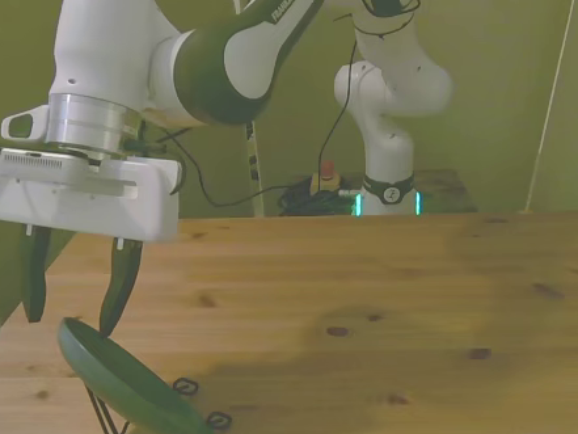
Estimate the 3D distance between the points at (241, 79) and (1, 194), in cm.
27.2
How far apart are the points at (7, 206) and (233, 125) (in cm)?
24.4
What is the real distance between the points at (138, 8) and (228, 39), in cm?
9.8
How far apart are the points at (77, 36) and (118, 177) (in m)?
0.131
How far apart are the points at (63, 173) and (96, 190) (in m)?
0.044
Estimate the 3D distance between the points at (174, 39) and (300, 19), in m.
0.139
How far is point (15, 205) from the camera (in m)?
0.511
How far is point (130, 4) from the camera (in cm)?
47.9
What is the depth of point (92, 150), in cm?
47.8
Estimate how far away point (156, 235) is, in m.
0.473
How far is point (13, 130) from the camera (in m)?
0.495
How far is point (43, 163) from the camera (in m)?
0.501
